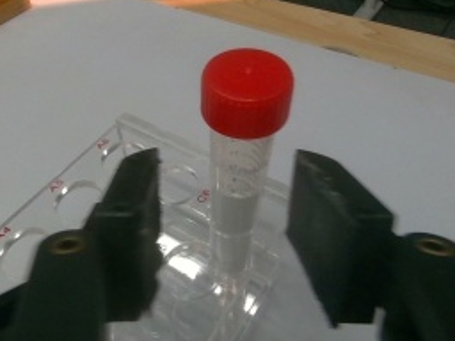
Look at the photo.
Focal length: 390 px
To grasp the red cap near [247, 77], the gripper must open about 1.9 centimeters.
The image puts the red cap near [247, 77] at a depth of 8.4 centimeters.
